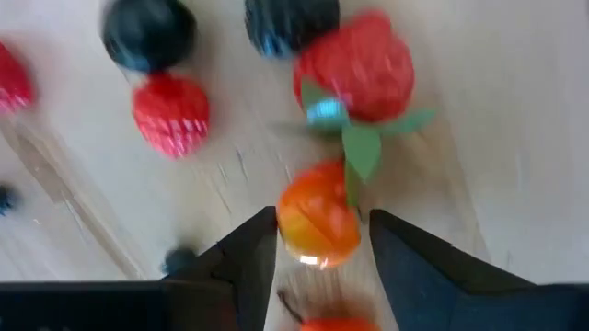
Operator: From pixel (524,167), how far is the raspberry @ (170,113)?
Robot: 11.6 centimeters
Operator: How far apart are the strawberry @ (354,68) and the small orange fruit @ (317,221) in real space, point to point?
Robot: 4.5 centimeters
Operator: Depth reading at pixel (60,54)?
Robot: 10.2 centimeters
